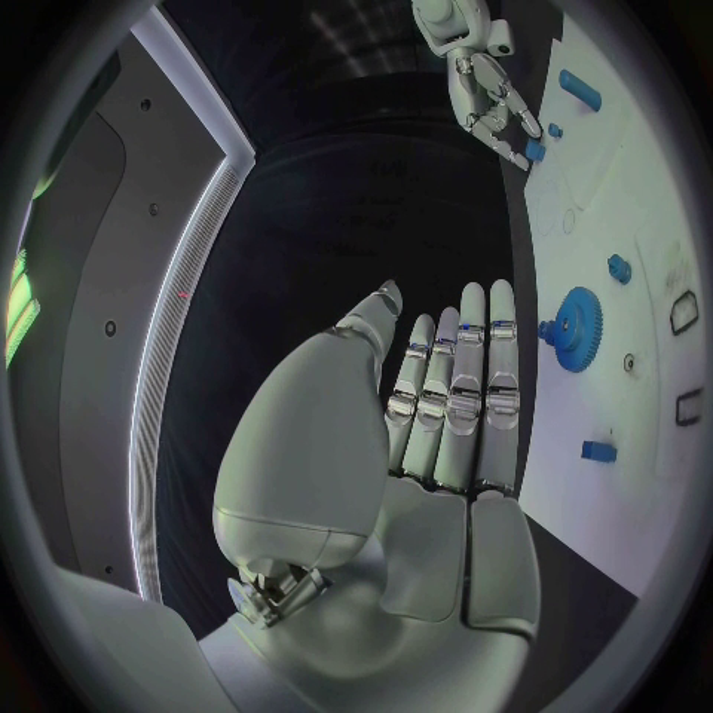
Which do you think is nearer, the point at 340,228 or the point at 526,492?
the point at 526,492

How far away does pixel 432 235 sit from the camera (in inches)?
22.71

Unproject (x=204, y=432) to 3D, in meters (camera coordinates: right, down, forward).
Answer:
(-0.649, 0.247, 0.685)

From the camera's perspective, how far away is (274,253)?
769mm

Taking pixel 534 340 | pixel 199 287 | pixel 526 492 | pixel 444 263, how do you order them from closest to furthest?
pixel 526 492 < pixel 534 340 < pixel 444 263 < pixel 199 287

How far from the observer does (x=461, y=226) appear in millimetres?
555

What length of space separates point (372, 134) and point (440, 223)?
607mm

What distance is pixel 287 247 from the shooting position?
2.463ft

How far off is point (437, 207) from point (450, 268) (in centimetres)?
21.0

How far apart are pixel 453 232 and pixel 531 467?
0.585m

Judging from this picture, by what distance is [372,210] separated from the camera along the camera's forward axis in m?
0.664

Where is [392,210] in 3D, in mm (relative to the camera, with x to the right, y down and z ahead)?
(114, -418, 641)

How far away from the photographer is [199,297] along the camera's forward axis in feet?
2.990

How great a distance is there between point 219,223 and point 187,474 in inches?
46.46

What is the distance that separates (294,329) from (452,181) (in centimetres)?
71.1

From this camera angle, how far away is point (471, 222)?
548mm

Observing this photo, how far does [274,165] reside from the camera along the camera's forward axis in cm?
98.6

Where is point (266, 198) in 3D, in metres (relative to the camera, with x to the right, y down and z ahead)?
(-0.504, -0.694, 0.905)

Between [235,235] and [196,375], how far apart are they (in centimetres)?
62.6

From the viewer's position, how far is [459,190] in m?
0.585

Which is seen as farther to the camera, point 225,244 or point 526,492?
point 225,244

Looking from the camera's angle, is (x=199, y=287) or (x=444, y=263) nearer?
(x=444, y=263)

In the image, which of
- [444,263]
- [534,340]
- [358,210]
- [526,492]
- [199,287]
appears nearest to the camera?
[526,492]
